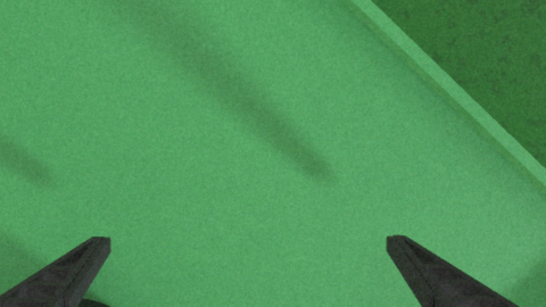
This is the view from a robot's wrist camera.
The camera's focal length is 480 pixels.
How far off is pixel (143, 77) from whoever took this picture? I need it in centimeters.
About 13.5 centimeters.
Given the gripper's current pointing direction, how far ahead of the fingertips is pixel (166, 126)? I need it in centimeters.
About 1.1 centimeters.
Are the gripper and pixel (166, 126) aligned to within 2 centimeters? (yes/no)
No.
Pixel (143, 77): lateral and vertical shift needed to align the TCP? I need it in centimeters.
2.9 centimeters left, 4.4 centimeters up.
